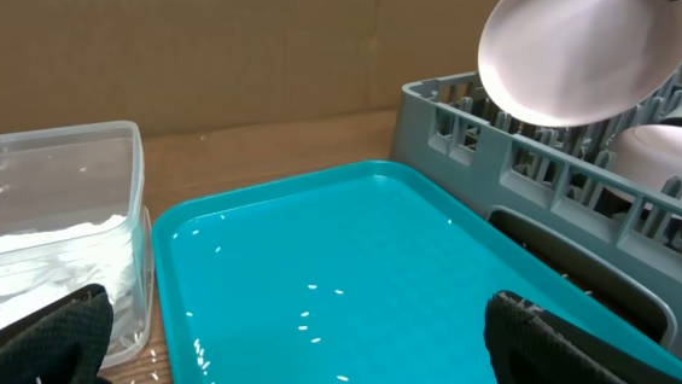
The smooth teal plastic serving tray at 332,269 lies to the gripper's right.
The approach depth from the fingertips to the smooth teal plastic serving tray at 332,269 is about 19.7 cm.
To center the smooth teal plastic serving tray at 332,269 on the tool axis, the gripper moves 2.8 cm to the right and 15.8 cm down.
